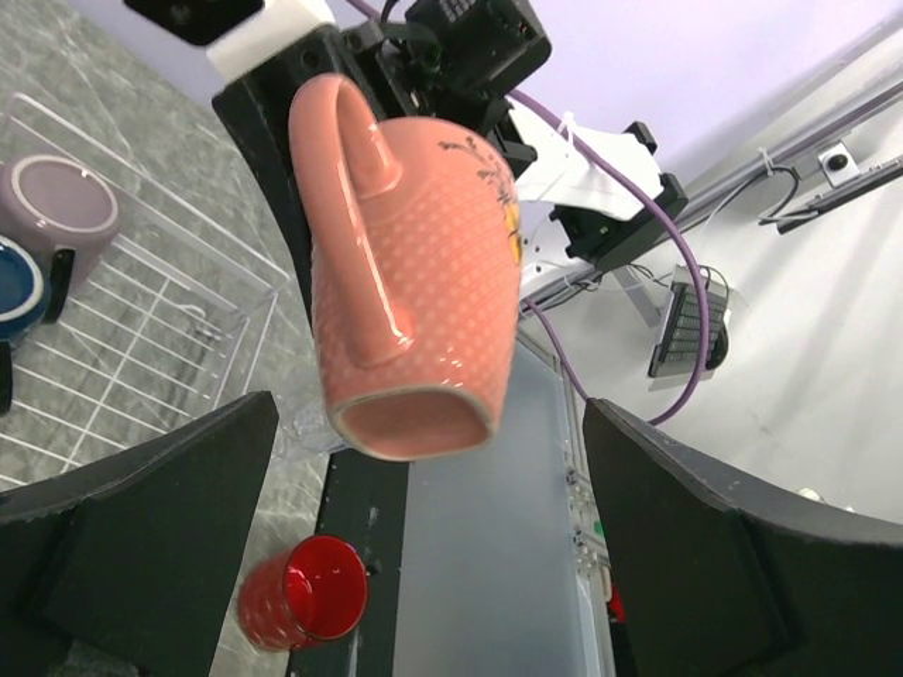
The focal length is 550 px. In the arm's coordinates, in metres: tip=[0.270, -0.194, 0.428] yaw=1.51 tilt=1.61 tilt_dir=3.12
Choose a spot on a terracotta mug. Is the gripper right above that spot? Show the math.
Terracotta mug: at (409, 198)
Where the gripper would land: (18, 659)
Gap right in the image ≈ -0.022 m (as if seen from straight overhead; perspective puts the point's pixel right of the landing spot)
Gap up in the image ≈ 0.062 m
Image right, in the arm's axes = (cos(yaw), sin(yaw)) = (cos(1.51), sin(1.51)) = (0.061, 0.998)
Image up, in the arm's axes = (-sin(yaw), cos(yaw)) = (-0.998, 0.061)
Move = gap right * image right + gap up * image up = -0.022 * (0.061, 0.998) + 0.062 * (-0.998, 0.061) = (-0.063, -0.018) m
New position = tip + move = (0.270, -0.194) + (-0.063, -0.018) = (0.207, -0.212) m
Length of the move = sqrt((-0.063)^2 + (-0.018)^2) = 0.066 m
Lined up (within 0.02 m)? 0.066 >= 0.02, so no
